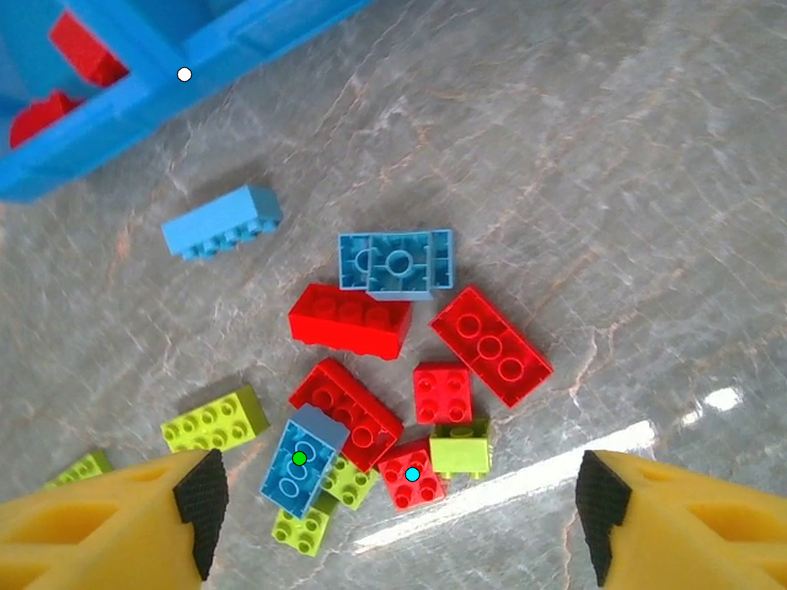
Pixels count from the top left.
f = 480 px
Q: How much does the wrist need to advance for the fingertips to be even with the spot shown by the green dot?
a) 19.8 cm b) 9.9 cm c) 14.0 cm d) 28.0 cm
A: c) 14.0 cm
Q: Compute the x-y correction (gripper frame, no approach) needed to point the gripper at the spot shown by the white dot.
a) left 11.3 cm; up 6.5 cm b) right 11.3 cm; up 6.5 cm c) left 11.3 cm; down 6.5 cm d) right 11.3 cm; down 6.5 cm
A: a) left 11.3 cm; up 6.5 cm
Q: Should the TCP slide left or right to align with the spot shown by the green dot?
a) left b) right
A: a) left
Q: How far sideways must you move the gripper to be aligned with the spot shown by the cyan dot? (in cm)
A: Right 0.8 cm.
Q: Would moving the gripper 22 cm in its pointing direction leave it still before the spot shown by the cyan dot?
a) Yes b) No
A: b) No
